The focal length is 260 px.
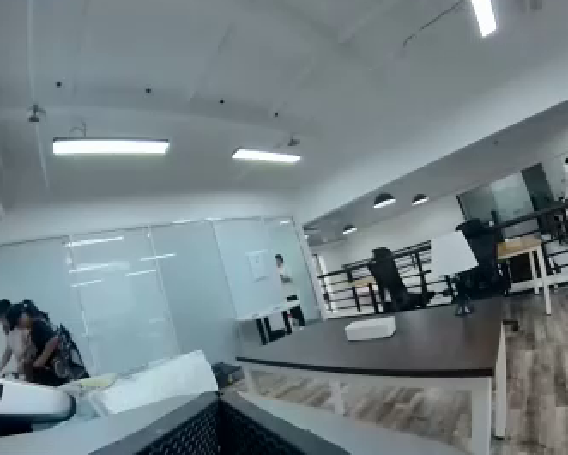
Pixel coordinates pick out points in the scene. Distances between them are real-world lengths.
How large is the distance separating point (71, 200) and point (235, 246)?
2608mm

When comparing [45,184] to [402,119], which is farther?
[402,119]

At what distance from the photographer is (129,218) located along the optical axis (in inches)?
123.83

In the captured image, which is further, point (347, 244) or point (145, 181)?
point (347, 244)

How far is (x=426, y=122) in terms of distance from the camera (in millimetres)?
3861

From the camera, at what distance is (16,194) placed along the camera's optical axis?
215.1 centimetres

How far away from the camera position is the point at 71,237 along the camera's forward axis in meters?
2.519

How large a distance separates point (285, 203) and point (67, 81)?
4.293 metres

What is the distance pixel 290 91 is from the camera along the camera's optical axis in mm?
3853

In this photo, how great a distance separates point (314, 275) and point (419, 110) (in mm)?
3475

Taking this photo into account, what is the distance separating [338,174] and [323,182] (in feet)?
1.218

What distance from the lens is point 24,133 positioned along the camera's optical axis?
1990 mm

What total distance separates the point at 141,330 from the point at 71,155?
2576mm

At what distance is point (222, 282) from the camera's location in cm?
384.2

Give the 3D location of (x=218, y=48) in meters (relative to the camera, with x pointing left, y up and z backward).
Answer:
(0.642, 2.066, -2.673)

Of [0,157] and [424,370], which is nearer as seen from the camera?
[424,370]

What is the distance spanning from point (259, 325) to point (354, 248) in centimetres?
461.1

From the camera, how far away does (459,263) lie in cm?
104.9

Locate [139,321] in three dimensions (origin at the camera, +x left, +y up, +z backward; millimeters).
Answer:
(1801, -1184, -2789)

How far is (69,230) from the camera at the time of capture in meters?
2.525

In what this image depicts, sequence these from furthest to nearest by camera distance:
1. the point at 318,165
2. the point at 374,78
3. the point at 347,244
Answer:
the point at 347,244
the point at 318,165
the point at 374,78

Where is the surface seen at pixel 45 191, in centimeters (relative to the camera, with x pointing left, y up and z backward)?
(295.7, 58.1, -243.8)

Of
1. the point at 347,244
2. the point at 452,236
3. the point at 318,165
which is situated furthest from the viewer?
the point at 347,244
